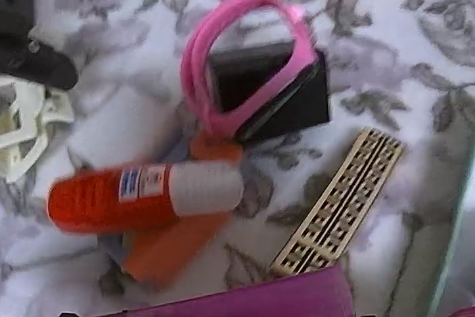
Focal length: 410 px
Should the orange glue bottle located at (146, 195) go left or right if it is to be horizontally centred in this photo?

Right

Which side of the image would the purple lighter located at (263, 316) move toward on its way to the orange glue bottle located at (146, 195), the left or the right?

Left

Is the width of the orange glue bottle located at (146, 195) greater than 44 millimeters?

No

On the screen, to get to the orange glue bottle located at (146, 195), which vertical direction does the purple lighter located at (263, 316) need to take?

Up

